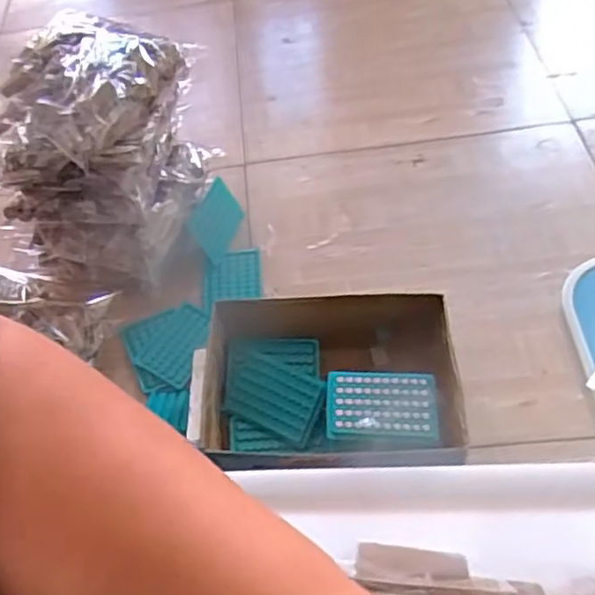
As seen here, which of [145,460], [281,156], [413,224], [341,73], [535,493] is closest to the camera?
[145,460]

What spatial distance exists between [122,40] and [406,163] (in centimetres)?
58.3

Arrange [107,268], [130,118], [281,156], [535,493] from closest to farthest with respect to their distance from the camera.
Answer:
[535,493]
[130,118]
[107,268]
[281,156]

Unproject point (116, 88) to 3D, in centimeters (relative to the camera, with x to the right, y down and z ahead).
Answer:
(-24.6, -28.4, 86.7)

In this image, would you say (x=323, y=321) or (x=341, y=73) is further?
(x=341, y=73)

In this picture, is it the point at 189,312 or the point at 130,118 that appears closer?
the point at 130,118

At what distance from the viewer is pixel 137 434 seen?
0.894 feet

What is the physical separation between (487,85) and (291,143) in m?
0.432

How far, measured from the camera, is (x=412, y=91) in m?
1.376

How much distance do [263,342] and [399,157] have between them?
0.516m

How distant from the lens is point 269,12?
1608mm

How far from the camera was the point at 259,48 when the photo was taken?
153.6 cm

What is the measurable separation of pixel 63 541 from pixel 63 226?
0.787 metres

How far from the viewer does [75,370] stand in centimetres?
29.7

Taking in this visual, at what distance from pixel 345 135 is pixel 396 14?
18.78 inches

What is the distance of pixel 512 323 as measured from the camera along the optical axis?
105.9 cm

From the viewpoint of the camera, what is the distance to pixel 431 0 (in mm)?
1660

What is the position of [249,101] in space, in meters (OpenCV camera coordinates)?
(-0.109, -0.428, 1.431)

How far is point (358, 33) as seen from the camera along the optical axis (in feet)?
5.043

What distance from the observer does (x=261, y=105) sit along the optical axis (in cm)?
141.5

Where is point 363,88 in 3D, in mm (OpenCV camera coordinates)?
(131, -431, 1381)

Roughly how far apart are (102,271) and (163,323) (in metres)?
0.129

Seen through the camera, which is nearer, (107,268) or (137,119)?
(137,119)
